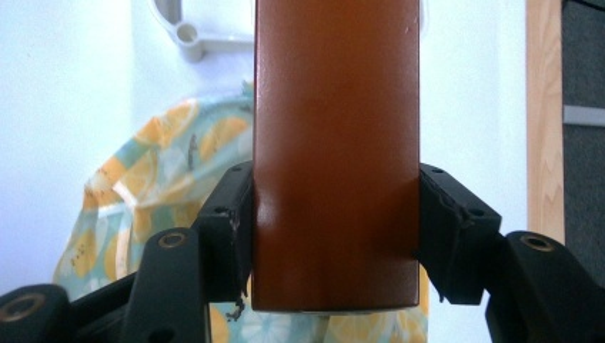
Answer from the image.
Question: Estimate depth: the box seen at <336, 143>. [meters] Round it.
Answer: It's about 0.09 meters away.

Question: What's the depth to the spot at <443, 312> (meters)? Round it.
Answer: 0.31 meters or so.

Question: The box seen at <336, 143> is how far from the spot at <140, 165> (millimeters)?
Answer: Straight line: 176 millimeters.

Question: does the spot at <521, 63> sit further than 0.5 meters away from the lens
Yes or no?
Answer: No

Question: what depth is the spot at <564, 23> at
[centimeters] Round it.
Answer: The spot at <564, 23> sits about 116 centimeters away.

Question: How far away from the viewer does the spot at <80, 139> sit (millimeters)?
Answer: About 219 millimeters from the camera.

